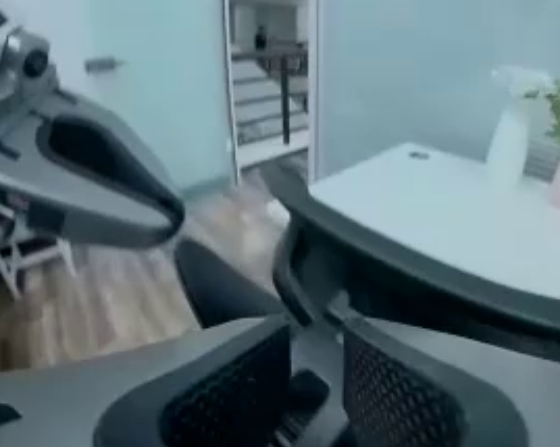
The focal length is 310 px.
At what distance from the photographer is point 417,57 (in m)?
0.889

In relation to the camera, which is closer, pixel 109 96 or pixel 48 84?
pixel 48 84

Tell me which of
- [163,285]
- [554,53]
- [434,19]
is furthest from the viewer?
[163,285]

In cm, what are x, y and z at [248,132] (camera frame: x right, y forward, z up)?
(-28.6, 268.6, 79.8)

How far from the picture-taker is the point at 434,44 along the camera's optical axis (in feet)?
2.708

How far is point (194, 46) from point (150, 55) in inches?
10.94

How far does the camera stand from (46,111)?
15.8 cm

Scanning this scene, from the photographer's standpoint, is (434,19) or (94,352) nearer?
(434,19)

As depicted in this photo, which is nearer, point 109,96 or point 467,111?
point 467,111

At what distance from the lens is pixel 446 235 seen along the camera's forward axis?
0.550m

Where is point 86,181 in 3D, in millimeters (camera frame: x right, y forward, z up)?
(-102, 154, 18)

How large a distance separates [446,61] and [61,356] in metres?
1.788

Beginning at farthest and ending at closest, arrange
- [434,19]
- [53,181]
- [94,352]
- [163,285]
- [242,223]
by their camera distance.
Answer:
1. [242,223]
2. [163,285]
3. [94,352]
4. [434,19]
5. [53,181]

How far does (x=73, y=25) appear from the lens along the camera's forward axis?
1274 mm

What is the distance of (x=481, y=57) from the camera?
2.399ft

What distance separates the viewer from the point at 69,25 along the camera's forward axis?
1.263 m

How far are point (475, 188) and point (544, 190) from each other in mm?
190

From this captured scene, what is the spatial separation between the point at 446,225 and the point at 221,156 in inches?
72.17

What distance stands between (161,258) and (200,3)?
4.913 ft

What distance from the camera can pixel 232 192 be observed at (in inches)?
87.94

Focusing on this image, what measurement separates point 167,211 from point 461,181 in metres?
0.746

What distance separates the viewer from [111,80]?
152.5 centimetres

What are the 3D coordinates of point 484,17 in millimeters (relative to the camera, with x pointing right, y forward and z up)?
(592, 669, 581)
